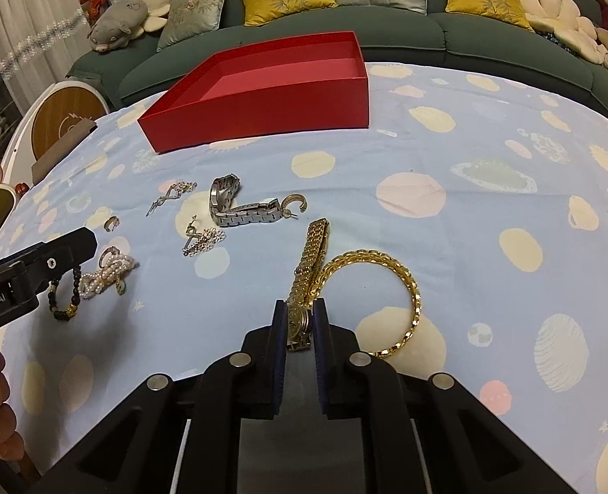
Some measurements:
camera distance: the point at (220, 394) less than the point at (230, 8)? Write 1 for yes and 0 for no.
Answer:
1
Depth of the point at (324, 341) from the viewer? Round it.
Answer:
9 centimetres.
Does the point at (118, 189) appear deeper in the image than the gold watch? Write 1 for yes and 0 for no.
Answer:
1
